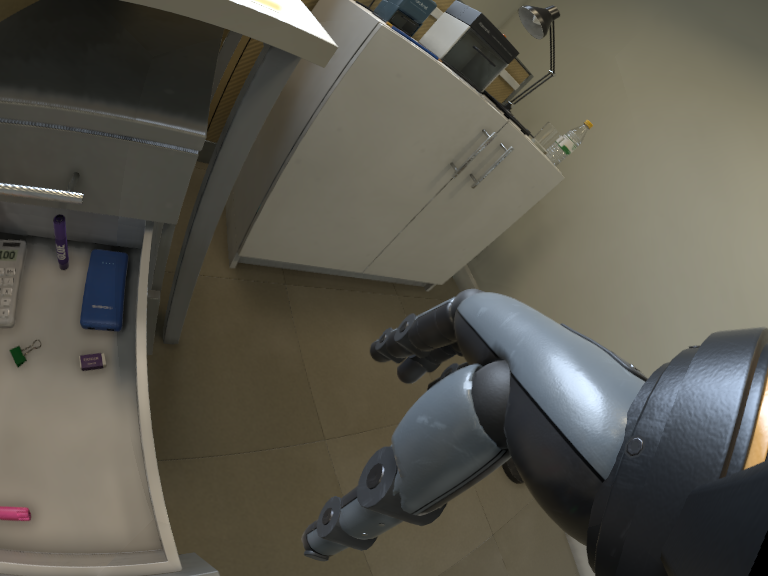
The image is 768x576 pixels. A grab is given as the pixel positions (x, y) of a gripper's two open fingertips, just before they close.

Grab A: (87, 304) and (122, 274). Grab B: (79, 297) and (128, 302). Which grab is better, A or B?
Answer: B

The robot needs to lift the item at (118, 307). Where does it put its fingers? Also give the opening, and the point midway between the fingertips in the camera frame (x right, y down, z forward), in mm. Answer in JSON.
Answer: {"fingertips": [[79, 288], [130, 293]], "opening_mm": 89, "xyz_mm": [-424, 4, 400]}

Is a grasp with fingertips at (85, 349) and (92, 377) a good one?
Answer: Yes

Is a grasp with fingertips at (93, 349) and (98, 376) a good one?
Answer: Yes

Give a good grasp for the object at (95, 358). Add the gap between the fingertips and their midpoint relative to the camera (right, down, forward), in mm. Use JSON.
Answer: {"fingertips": [[92, 349], [95, 377]], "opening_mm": 42, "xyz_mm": [-394, 102, 339]}

